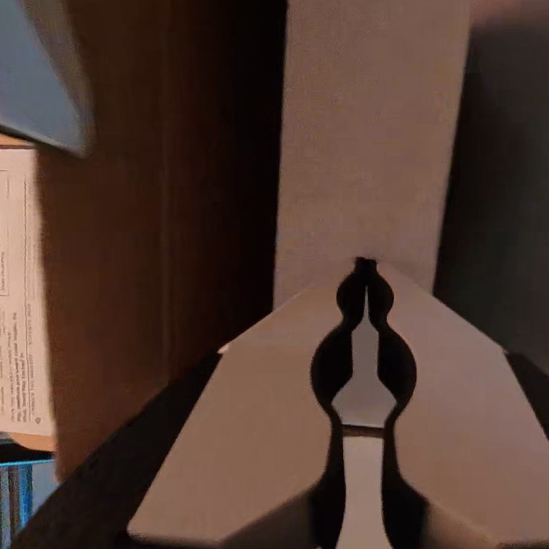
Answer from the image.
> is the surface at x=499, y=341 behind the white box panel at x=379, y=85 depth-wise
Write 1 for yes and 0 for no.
1
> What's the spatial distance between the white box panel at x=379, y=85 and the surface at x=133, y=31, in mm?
About 64 mm apart.
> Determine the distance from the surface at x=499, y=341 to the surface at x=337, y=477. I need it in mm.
Roughly 124 mm.
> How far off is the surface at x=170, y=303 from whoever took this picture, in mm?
Its depth is about 162 mm.
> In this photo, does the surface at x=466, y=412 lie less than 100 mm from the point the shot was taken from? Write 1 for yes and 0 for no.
1
